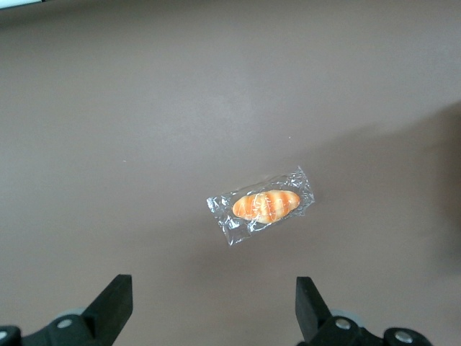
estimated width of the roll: 6.3 centimetres
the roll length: 13.3 centimetres
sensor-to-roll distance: 54.2 centimetres
